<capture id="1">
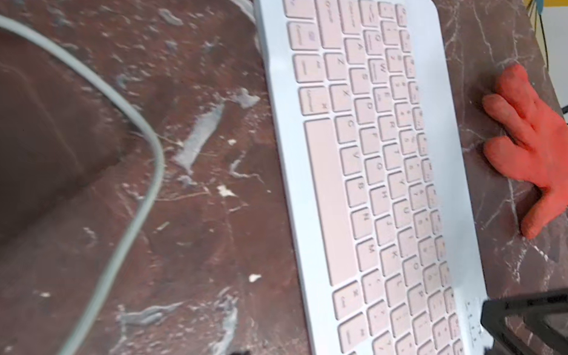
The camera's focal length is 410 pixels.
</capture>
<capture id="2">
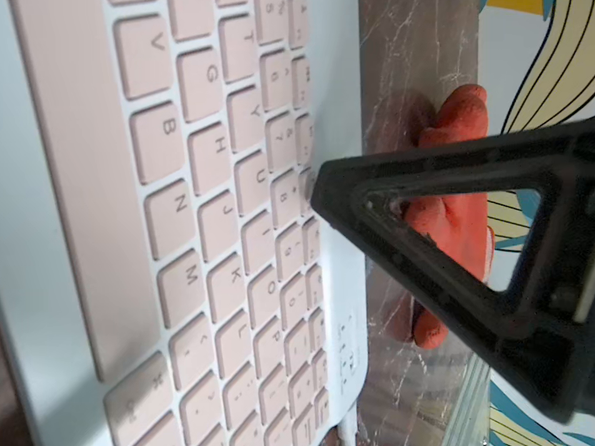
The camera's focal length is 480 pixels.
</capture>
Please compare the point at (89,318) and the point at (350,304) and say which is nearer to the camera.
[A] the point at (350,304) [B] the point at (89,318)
[B] the point at (89,318)
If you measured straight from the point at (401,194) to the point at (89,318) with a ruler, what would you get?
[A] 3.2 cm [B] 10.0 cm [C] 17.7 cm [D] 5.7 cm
[B] 10.0 cm
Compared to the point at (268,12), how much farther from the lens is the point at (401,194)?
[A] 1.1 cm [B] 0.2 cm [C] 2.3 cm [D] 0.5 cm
[C] 2.3 cm
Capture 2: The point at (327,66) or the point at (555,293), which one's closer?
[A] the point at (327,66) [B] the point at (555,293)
[B] the point at (555,293)
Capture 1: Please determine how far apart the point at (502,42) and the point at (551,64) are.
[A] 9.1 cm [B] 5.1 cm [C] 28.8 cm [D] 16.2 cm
[D] 16.2 cm
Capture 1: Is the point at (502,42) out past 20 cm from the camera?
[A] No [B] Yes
[B] Yes
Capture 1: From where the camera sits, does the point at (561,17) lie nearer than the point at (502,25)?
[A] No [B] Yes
[A] No
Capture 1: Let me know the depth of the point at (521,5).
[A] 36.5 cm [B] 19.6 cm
[A] 36.5 cm
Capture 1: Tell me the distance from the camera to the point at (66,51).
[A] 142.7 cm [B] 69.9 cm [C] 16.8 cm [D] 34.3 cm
[C] 16.8 cm
